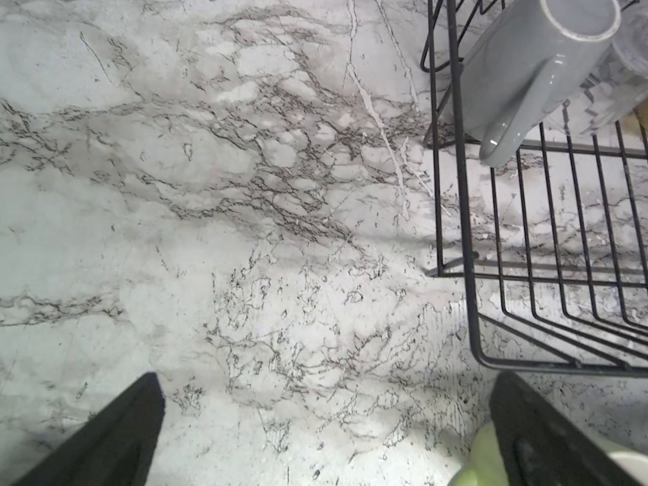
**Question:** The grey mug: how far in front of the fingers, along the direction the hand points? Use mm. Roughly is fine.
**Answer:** 165

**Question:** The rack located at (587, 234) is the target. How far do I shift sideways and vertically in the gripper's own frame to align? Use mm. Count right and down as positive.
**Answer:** (+241, +74)

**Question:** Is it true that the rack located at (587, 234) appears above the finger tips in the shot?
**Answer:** yes

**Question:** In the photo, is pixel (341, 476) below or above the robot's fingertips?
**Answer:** below

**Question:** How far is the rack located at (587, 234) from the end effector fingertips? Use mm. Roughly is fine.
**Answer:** 318

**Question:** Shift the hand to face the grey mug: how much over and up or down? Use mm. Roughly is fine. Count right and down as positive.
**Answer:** (+135, -69)

